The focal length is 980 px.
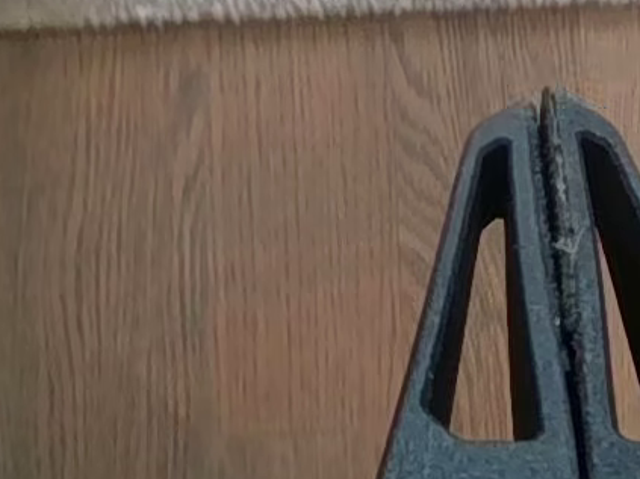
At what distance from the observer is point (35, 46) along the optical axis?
682mm

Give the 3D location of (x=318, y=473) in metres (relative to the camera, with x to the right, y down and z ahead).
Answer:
(0.002, 0.148, 0.633)

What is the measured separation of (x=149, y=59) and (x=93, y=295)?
0.160 metres

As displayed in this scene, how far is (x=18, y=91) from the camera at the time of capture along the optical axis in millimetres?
683

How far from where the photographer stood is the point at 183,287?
65.7 centimetres

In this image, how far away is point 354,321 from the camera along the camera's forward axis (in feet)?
2.085

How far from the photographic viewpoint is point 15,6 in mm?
678

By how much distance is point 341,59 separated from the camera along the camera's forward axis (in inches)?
25.49

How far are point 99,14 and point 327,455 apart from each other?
1.077 ft

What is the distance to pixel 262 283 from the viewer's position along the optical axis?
648 millimetres

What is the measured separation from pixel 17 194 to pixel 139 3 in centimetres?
15.0

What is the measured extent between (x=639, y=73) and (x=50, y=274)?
0.409 m

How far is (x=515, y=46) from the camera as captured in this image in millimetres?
628

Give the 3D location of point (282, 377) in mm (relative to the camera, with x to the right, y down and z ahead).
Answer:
(-22, 88, 641)

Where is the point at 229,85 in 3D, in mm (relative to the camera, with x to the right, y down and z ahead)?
(-59, -103, 660)

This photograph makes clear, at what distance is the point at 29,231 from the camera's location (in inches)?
26.62
